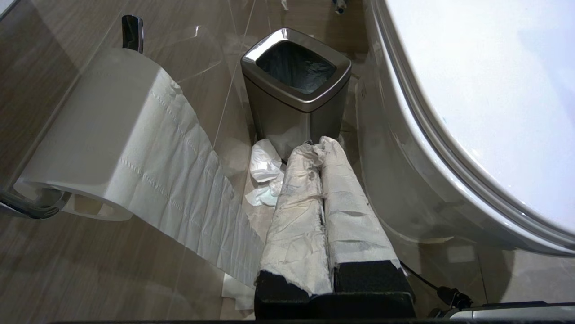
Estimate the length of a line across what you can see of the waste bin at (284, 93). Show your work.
True size: about 24.2 cm
Edges: (249, 102), (348, 79)
Size in the image = sqrt((348 - 249)^2 + (102 - 79)^2) = 102 px
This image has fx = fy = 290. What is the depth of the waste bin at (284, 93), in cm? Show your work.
Depth = focal length * true size / size in the image = 290 * 24.2 / 102 = 68.8 cm
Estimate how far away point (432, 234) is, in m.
0.63
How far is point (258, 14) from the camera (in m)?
0.88
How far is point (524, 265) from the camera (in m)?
0.70
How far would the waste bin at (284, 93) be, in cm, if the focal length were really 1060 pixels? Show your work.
Depth = focal length * true size / size in the image = 1060 * 24.2 / 102 = 251.5 cm
